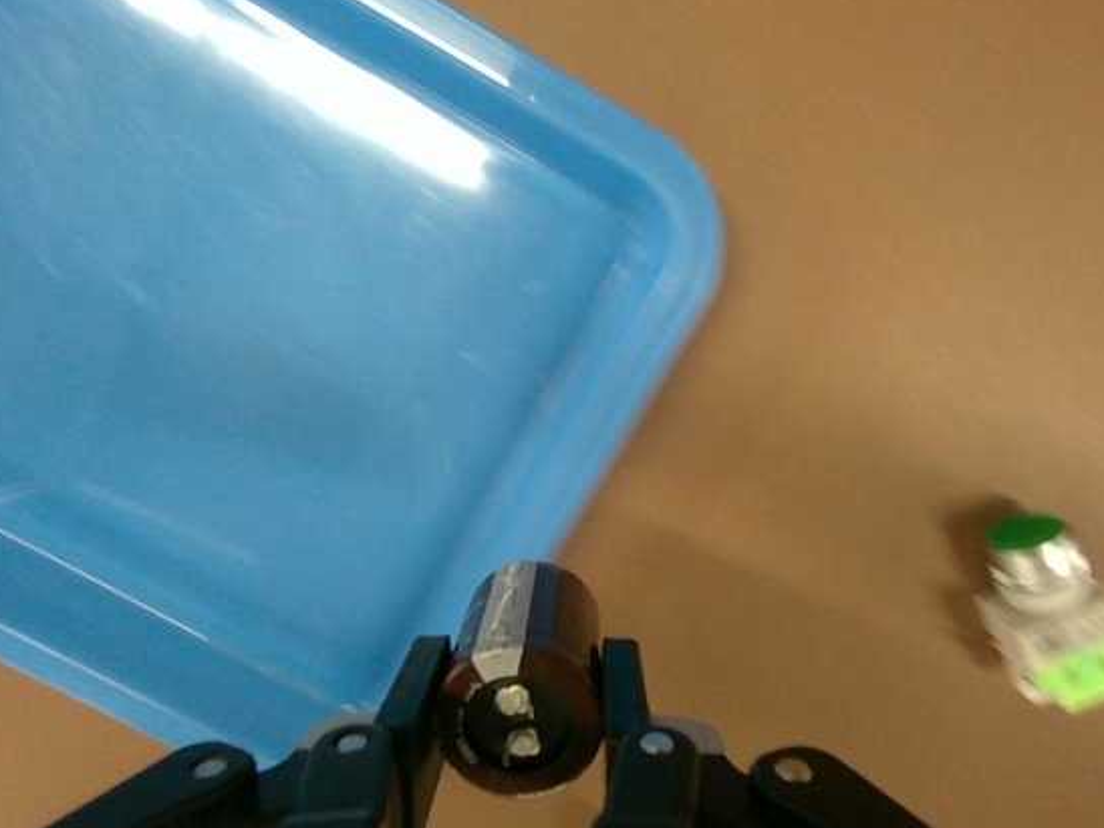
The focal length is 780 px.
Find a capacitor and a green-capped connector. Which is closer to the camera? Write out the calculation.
Capacitor: pixel (520, 677), depth ≈ 13.7 cm
Green-capped connector: pixel (1054, 613), depth ≈ 26.5 cm
Comparison: 13.7 < 26.5
Closer: capacitor
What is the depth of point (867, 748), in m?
0.30
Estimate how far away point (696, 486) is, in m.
0.28
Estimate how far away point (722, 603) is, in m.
0.29
